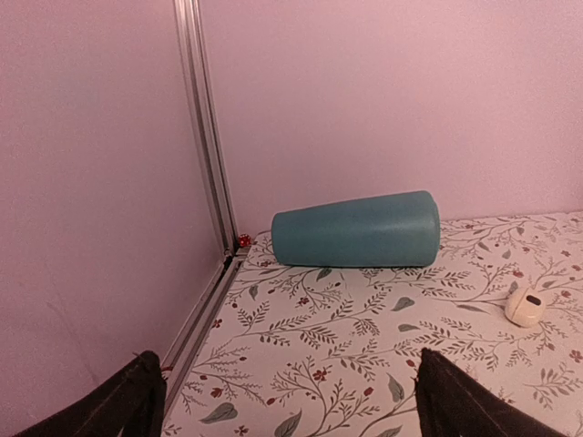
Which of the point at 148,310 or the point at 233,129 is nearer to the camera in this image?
the point at 148,310

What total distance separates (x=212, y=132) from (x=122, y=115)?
0.642 ft

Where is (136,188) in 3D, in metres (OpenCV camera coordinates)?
(-0.175, -0.030, 0.326)

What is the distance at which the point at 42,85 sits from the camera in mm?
187

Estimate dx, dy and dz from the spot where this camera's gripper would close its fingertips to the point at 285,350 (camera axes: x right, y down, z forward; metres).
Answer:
(-0.004, 0.084, 0.199)

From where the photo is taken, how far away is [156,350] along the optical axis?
1.082 feet

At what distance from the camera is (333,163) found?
0.49m

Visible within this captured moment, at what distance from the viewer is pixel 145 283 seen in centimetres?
32.8

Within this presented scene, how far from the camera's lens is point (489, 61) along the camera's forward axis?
1.262ft

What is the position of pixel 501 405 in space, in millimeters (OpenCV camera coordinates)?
(54, 49, 56)

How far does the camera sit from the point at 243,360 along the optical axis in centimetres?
28.4

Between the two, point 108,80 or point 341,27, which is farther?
point 341,27

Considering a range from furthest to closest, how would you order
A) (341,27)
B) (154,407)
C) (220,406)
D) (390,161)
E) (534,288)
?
(390,161) → (341,27) → (534,288) → (220,406) → (154,407)

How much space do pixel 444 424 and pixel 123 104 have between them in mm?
376

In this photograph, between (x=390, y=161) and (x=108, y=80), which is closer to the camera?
(x=108, y=80)

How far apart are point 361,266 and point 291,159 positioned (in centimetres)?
20.9

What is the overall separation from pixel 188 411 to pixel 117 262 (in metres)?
0.16

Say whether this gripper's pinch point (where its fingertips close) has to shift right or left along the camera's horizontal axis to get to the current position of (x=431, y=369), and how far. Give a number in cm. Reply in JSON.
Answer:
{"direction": "right", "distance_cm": 4.5}

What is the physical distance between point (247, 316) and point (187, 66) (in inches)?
14.78

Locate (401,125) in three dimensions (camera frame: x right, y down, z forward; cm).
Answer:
(17.6, -14.0, 45.1)

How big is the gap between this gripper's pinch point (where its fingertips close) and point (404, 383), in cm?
19.6

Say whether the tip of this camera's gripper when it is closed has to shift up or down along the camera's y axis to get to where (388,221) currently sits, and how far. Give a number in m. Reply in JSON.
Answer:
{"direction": "up", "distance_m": 0.043}

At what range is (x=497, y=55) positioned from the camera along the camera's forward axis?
377 millimetres

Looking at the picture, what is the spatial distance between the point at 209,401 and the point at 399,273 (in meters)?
0.27

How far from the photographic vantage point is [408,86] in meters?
0.43

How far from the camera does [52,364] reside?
7.16 inches

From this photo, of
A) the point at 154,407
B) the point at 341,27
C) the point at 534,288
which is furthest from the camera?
the point at 341,27
